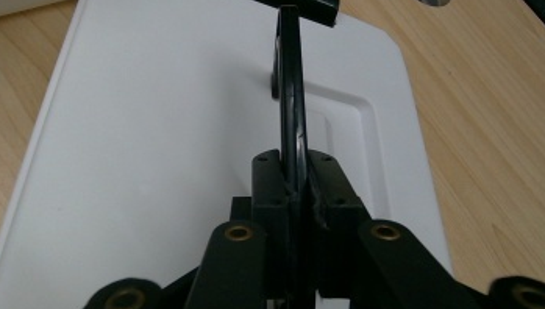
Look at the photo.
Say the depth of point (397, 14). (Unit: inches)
The depth is 10.3 inches.

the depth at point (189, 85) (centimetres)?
18.5 centimetres.

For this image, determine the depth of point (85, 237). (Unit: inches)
It's about 5.0 inches away.

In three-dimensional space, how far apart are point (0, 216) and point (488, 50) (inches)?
Somewhere around 13.5 inches.

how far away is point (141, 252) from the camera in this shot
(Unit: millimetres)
Estimated at 137 millimetres.

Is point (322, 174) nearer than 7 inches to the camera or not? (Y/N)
Y.

